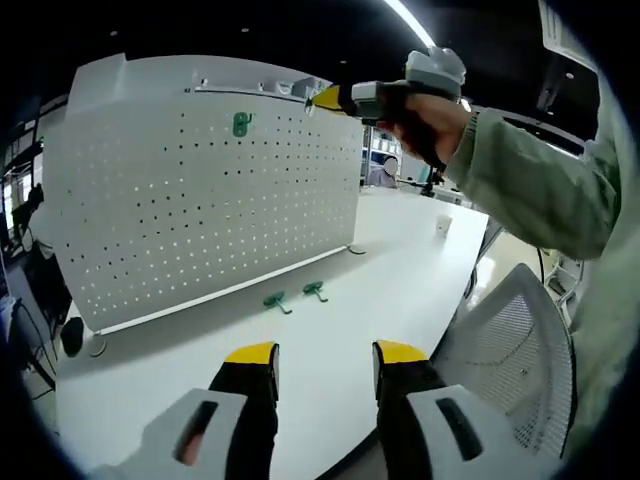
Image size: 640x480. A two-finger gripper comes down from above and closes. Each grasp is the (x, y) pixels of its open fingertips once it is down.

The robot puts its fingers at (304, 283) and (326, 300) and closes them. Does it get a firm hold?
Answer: Yes

